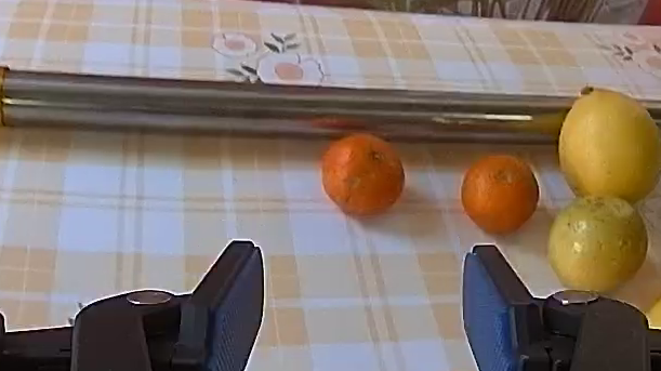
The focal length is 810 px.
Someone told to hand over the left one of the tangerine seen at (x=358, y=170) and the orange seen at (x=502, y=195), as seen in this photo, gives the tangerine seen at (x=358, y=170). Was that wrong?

no

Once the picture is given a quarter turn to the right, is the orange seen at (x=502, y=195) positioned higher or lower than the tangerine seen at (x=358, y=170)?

lower

